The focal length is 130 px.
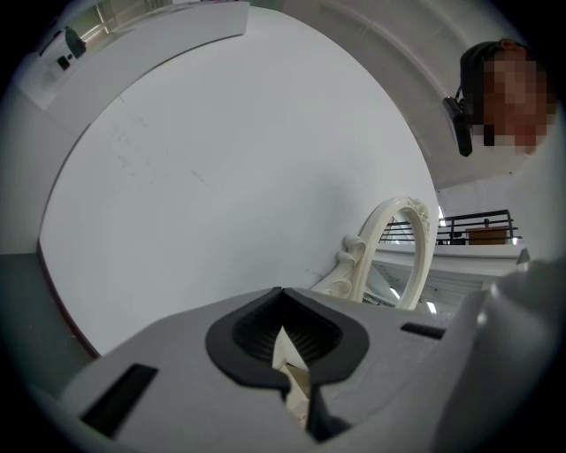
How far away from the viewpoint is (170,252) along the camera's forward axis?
0.28m

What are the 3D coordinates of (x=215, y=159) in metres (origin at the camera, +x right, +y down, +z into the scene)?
(-0.185, -0.179, 0.322)

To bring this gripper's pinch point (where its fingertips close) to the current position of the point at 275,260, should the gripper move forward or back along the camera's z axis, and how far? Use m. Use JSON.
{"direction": "forward", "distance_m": 0.238}

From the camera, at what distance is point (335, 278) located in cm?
35.9

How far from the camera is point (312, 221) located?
38.2cm

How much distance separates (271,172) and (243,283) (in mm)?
312

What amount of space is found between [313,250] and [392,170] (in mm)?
565

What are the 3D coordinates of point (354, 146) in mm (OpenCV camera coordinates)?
(285, -313, 449)

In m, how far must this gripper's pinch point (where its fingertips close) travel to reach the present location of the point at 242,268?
0.25

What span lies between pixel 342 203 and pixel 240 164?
0.34m

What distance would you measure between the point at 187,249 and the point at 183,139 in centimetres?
31.9

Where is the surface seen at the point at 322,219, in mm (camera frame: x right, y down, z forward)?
(120, -15, 391)

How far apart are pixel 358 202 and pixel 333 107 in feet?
1.42

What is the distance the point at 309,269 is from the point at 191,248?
1.062ft

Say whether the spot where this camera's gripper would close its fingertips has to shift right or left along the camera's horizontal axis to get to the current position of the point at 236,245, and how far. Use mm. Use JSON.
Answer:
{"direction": "left", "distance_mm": 125}

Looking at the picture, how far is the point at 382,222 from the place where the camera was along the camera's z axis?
404mm

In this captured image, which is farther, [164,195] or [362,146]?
[362,146]

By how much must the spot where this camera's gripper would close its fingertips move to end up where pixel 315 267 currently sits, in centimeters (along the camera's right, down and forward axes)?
(8.9, 7.4, 26.8)

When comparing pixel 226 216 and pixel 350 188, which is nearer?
pixel 226 216

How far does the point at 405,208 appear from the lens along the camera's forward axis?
0.47 meters

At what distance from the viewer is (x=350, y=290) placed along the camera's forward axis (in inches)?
14.05

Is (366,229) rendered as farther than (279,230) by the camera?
Yes

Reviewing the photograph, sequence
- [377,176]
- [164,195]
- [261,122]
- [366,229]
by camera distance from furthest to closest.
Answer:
[377,176] → [366,229] → [261,122] → [164,195]

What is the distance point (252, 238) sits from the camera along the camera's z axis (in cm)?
33.6

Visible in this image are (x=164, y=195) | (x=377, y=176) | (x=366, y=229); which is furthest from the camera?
(x=377, y=176)

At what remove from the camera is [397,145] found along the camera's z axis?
549 mm

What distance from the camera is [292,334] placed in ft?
0.30
